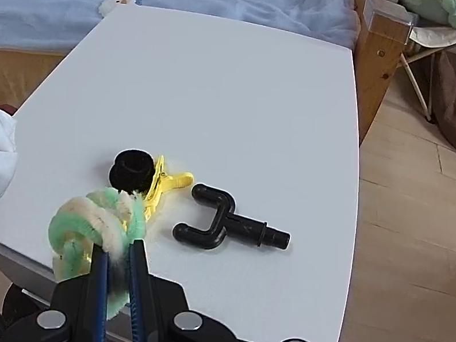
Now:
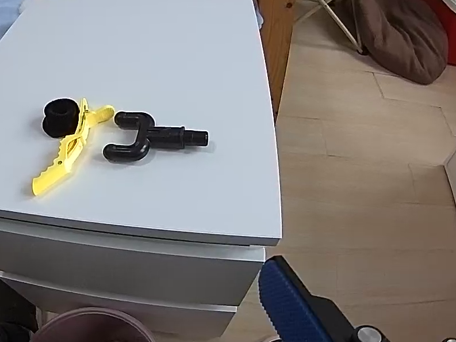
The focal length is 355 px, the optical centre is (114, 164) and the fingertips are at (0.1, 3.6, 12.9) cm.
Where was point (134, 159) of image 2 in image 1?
[206, 248]
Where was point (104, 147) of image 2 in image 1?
[176, 224]
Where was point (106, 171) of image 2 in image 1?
[174, 251]
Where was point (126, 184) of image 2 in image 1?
[193, 272]
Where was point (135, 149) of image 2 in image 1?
[210, 237]
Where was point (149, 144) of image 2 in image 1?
[225, 234]
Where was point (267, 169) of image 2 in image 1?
[338, 288]
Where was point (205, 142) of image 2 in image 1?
[284, 245]
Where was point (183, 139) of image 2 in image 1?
[263, 238]
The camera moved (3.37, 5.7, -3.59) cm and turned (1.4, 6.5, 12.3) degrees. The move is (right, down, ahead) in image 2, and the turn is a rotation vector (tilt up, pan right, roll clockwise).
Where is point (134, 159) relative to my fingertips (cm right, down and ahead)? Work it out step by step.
Same point in image 1: (206, 248)
Lens distortion: small
Without the rotation = (206, 248) rotated by (-1.4, -6.5, -12.3) degrees = (181, 238)
Shift in y = 238 - 159 = 79 px
Pixels from centre = 238 - 164 = 74 px
Depth = (focal length * move down - pixels from centre * move ahead) / shift = (355 * 5.7 - 74 * (-3.59)) / 79 = (2023.5 - (-265.66)) / 79 = 2289.16 / 79 = 29.0 cm
Right of the camera = (x - centre x) * depth / focal length = (134 - 114) * 29.0 / 355 = 1.6 cm
Down from the camera = (y - centre y) * depth / focal length = (159 - 164) * 29.0 / 355 = -0.4 cm
From the fingertips = (right, down, depth) - fingertips = (1.6, -0.4, 29.0) - (0.1, 3.6, 12.9) = (1.5, -4.0, 16.1) cm
Between the fingers? no
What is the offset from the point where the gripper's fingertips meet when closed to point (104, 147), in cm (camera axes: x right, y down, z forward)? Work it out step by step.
Same point in image 1: (176, 224)
Lens distortion: small
Without the rotation = (176, 224) rotated by (-1.4, -6.5, -12.3) degrees = (148, 222)
Shift in y = 222 - 147 = 75 px
Pixels from centre = 222 - 164 = 58 px
Depth = (focal length * move down - pixels from centre * move ahead) / shift = (355 * 5.7 - 58 * (-3.59)) / 75 = (2023.5 - (-208.22)) / 75 = 2231.72 / 75 = 29.8 cm
Right of the camera = (x - centre x) * depth / focal length = (104 - 114) * 29.8 / 355 = -0.8 cm
Down from the camera = (y - centre y) * depth / focal length = (147 - 164) * 29.8 / 355 = -1.4 cm
From the fingertips = (right, down, depth) - fingertips = (-0.8, -1.4, 29.8) - (0.1, 3.6, 12.9) = (-0.9, -5.0, 16.9) cm
Between the fingers? no
